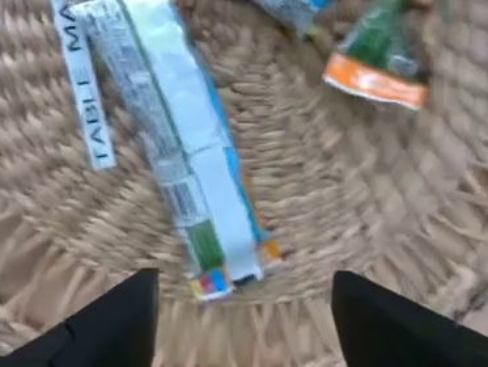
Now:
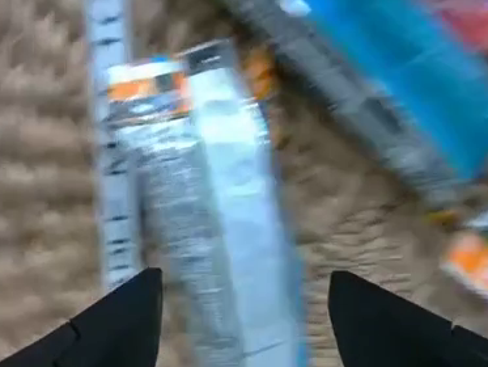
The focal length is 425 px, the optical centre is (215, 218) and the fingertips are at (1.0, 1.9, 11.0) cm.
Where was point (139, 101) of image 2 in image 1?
out of view
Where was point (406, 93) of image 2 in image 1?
out of view
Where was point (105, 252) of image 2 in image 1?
[80, 111]
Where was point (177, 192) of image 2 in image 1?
[116, 42]
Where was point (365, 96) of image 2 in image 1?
out of view
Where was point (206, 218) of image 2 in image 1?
[141, 57]
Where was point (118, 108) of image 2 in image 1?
out of view
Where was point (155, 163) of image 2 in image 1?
[97, 23]
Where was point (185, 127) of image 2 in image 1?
out of view
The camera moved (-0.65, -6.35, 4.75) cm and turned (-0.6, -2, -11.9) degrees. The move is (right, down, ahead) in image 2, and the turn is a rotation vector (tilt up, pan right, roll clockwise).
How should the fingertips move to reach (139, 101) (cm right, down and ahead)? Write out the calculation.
Same point in image 1: out of view, so can't triangulate
Estimated depth: about 10.4 cm
Right of the camera = (x - centre x) * depth / focal length = (139 - 215) * 10.4 / 425 = -1.9 cm
Down from the camera = (y - centre y) * depth / focal length = (101 - 218) * 10.4 / 425 = -2.9 cm
Offset = (right, down, depth) - fingertips = (-1.9, -2.9, 10.4) - (1.0, 1.9, 11.0) = (-2.9, -4.8, -0.6) cm
Between the fingers? no
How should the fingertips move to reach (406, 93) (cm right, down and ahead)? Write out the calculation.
Same point in image 1: out of view, so can't triangulate
Estimated depth: about 10.2 cm
Right of the camera = (x - centre x) * depth / focal length = (406 - 215) * 10.2 / 425 = 4.6 cm
Down from the camera = (y - centre y) * depth / focal length = (93 - 218) * 10.2 / 425 = -3.0 cm
Offset = (right, down, depth) - fingertips = (4.6, -3.0, 10.2) - (1.0, 1.9, 11.0) = (3.6, -4.9, -0.8) cm
Between the fingers? no
